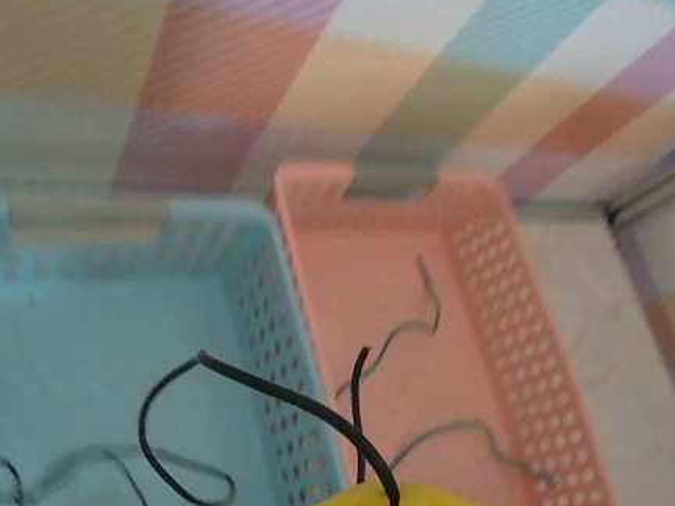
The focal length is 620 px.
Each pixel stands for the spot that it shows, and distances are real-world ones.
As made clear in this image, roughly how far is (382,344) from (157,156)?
215 millimetres

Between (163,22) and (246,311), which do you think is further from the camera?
(246,311)

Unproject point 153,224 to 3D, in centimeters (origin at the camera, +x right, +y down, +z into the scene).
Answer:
(-10.4, -1.6, 36.1)

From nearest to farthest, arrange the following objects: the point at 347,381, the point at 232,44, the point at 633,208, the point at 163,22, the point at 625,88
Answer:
1. the point at 163,22
2. the point at 232,44
3. the point at 347,381
4. the point at 625,88
5. the point at 633,208

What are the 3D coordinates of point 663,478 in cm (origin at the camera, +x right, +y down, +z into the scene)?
(32.4, 22.5, 57.1)

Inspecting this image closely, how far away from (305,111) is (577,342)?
364 millimetres

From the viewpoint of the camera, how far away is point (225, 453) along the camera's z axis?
1.285 ft

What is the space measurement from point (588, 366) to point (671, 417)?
0.409ft

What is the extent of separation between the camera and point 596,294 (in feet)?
2.119

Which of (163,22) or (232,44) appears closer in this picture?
(163,22)

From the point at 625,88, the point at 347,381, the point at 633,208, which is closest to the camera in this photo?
the point at 347,381

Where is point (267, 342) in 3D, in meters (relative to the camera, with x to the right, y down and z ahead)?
(-0.044, 0.058, 0.395)

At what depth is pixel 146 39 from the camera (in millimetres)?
342

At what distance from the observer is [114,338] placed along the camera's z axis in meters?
0.393

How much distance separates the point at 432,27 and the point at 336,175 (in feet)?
0.378

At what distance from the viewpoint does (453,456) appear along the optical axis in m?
0.467

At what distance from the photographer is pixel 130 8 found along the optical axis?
0.321 m

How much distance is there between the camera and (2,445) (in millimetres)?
341

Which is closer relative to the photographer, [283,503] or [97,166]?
[283,503]

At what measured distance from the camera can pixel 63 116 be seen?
380 millimetres

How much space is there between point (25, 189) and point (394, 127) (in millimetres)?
264

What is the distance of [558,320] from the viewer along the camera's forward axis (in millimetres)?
599

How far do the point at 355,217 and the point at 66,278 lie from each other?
0.212 meters
